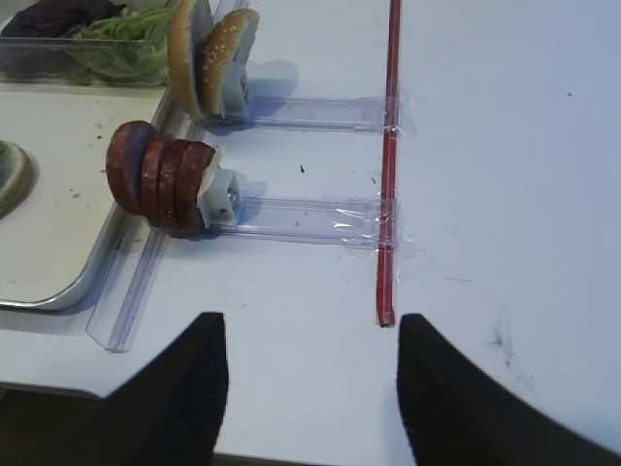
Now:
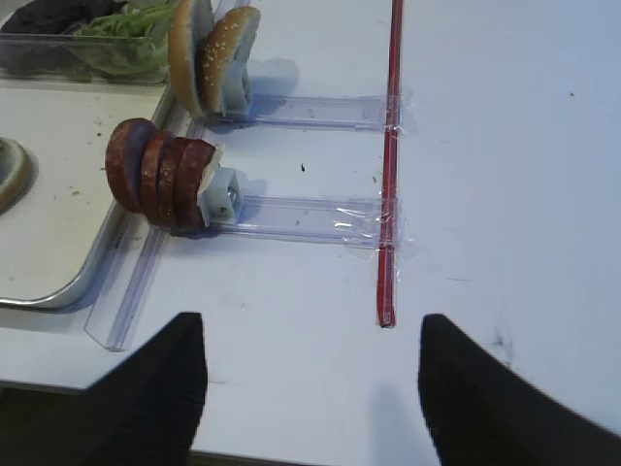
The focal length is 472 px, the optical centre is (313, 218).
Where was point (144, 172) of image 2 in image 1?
[144, 174]
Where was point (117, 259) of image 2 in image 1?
[118, 261]
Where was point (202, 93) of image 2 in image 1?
[201, 95]
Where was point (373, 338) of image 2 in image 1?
[372, 338]
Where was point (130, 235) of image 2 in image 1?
[131, 237]
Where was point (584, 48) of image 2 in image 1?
[582, 48]
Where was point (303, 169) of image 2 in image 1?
[302, 170]
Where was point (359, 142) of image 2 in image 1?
[358, 143]
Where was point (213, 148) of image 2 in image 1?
[213, 149]
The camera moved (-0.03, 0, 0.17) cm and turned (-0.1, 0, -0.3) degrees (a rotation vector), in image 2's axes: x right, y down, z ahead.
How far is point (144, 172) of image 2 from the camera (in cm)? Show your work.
In image 1: (144, 174)
Lens distortion: small
With the camera's turn undone = (144, 174) rotated by (0.1, 0, 0.3) degrees = (144, 172)
Parallax in x = 144 - 144 = 0 px, too small to triangulate
Depth by eye ≈ 29.9 cm
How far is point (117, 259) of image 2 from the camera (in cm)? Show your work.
In image 1: (118, 261)
Lens distortion: small
With the camera's turn undone = (118, 261) rotated by (0.1, 0, 0.3) degrees = (118, 259)
Parallax in x = 118 - 117 = 1 px, too small to triangulate
Depth by eye ≈ 33.7 cm
